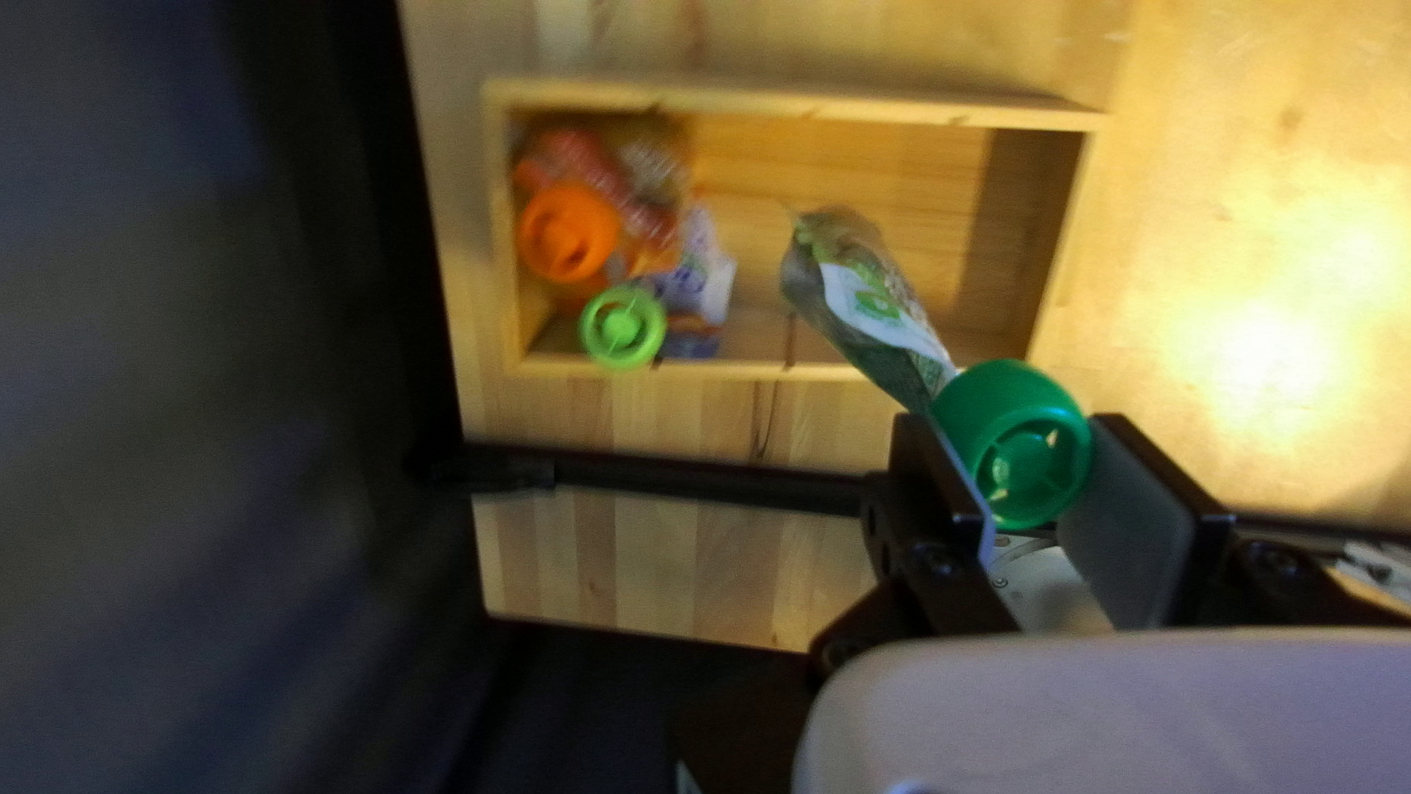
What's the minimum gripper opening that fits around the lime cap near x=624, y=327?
1.3 in.
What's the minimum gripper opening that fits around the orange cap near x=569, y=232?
1.3 in.
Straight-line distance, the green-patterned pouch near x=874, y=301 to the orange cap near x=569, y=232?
4.7 in.
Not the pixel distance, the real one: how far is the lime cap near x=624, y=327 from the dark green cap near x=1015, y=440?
6.7 in.
